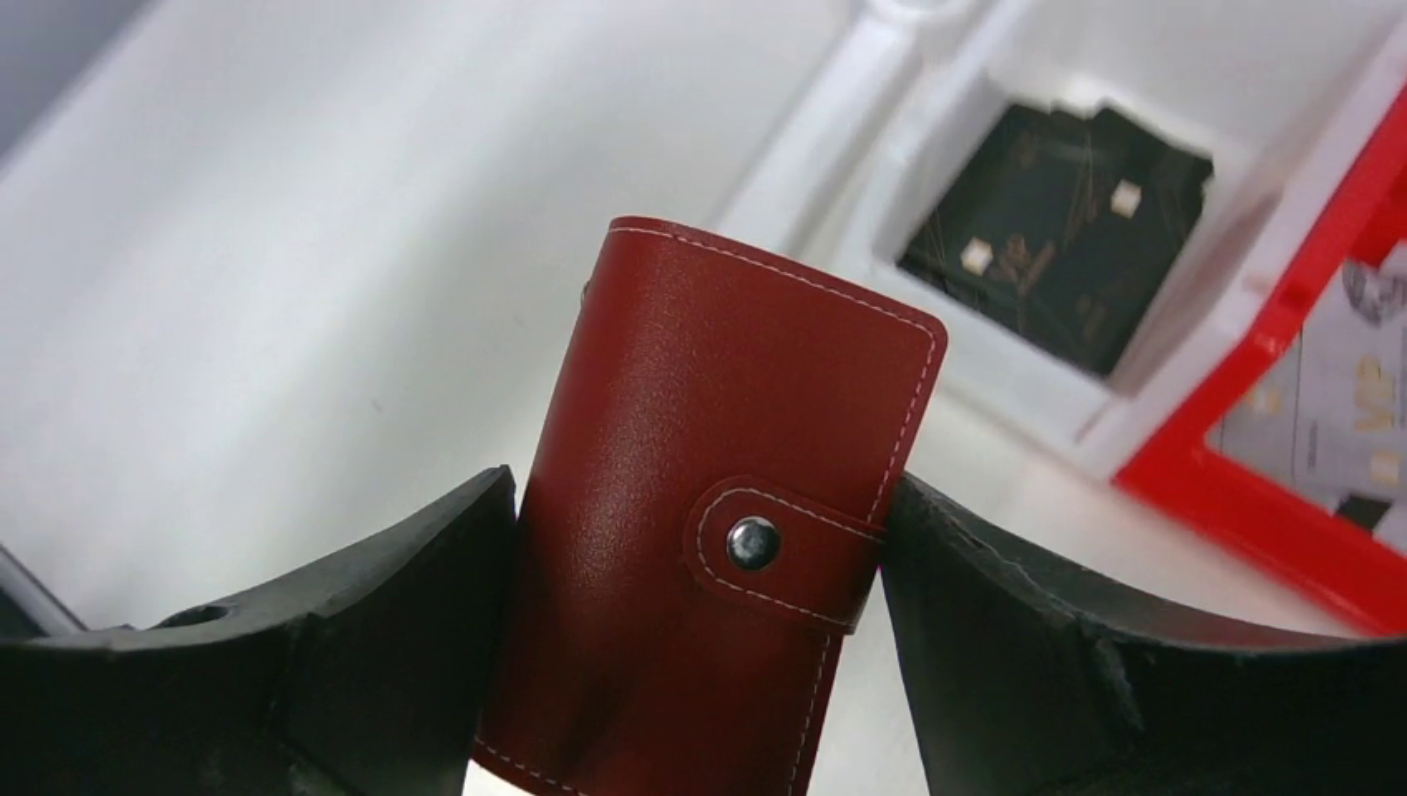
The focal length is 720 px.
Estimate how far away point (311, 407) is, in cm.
33.2
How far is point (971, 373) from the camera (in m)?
0.259
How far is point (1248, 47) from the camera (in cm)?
26.9
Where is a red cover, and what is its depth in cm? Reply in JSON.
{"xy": [740, 398], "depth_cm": 12.7}
